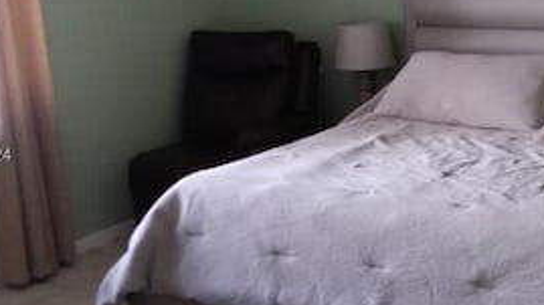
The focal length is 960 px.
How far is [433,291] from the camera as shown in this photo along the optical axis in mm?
2464

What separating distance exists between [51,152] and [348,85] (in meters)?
1.48

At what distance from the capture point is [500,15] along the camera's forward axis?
4.11 m

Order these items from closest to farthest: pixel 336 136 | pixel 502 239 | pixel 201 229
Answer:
pixel 502 239 → pixel 201 229 → pixel 336 136

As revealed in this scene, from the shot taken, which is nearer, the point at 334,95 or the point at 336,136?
the point at 336,136

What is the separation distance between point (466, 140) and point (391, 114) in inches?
21.3

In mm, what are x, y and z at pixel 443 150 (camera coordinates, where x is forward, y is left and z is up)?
(3364, -609, 7)

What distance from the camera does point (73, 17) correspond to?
4.39 metres

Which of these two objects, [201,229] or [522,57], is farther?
[522,57]

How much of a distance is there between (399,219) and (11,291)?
2096 millimetres

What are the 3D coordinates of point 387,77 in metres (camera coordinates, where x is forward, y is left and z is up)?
(4.63, -0.56, 0.36)

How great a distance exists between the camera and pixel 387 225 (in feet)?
8.52

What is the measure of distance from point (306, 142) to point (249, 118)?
106 centimetres

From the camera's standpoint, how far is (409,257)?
2.52 meters

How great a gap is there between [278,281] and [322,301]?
0.17 meters

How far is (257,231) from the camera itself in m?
2.84

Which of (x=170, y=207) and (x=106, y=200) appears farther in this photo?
(x=106, y=200)

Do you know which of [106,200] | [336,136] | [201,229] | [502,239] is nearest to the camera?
[502,239]

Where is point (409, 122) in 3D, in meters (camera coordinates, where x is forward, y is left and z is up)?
(3.91, -0.56, 0.12)

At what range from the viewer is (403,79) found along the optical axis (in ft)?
13.3

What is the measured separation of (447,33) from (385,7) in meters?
0.41

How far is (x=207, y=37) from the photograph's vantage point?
4.85m

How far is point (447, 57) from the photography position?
4.03 metres
